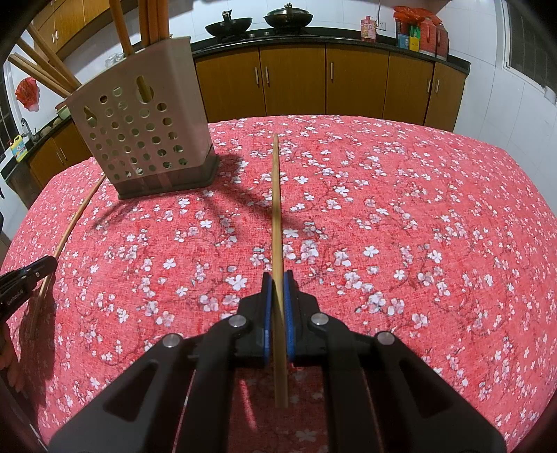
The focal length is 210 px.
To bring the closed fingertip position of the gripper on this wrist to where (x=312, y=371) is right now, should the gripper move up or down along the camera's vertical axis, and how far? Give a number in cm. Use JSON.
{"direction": "down", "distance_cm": 4.1}

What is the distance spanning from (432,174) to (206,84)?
129.7 centimetres

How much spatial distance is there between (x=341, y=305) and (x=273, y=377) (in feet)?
0.19

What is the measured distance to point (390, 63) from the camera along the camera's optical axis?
0.91 m

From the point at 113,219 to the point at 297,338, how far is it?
22.6 centimetres

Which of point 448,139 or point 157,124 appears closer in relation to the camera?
point 157,124

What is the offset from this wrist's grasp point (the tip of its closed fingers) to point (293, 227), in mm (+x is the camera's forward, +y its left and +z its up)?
(30, -11, 37)

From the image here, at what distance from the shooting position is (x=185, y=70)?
5.08 inches

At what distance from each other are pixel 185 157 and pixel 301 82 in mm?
1213

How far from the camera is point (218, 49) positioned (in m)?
0.86

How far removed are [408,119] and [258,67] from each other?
3.606 feet

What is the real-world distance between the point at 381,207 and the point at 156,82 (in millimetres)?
208

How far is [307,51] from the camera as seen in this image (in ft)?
2.97

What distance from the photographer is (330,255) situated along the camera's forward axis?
0.463ft

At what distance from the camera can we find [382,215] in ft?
0.53

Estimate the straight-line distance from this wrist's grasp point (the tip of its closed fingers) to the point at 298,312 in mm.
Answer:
45

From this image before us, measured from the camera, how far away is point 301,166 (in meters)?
0.21

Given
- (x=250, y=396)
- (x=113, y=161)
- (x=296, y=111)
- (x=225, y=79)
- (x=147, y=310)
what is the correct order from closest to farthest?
(x=250, y=396) < (x=147, y=310) < (x=113, y=161) < (x=225, y=79) < (x=296, y=111)

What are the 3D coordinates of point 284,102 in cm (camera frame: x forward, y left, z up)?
(116.0, -4.6, 77.1)

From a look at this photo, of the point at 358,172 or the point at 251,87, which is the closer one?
the point at 358,172

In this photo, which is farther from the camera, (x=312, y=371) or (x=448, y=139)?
(x=448, y=139)

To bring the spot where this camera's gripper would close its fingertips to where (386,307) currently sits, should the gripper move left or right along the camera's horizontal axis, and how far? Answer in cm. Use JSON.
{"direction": "right", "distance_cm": 6.6}

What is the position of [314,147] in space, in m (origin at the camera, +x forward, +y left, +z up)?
(0.233, -0.043, 0.092)

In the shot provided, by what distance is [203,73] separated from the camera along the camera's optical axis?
96.8 centimetres

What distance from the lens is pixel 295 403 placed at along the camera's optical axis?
83mm

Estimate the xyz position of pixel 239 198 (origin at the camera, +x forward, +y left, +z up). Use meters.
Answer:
(0.184, 0.033, 0.025)

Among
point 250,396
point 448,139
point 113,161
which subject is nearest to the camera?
point 250,396
